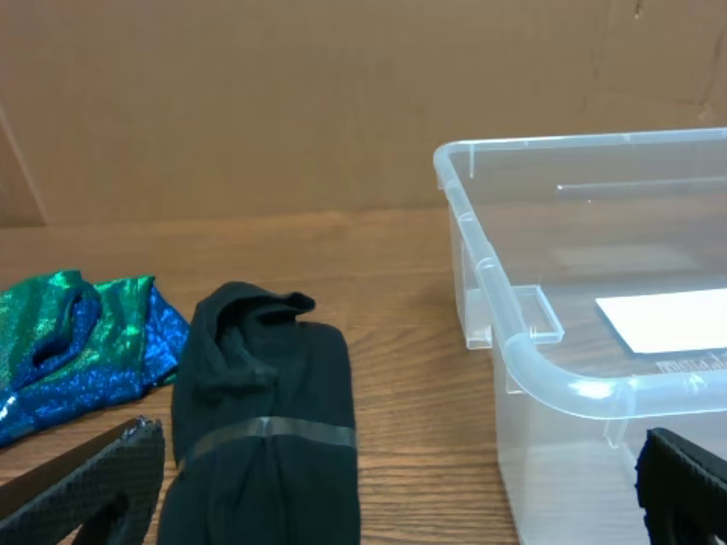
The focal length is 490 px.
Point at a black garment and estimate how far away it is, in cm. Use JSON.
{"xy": [264, 491], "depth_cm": 24.8}
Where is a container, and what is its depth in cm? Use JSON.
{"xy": [597, 217], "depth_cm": 40.3}
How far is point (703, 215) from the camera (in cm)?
41.0
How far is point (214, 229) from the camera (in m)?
0.590
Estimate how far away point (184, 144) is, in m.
0.577
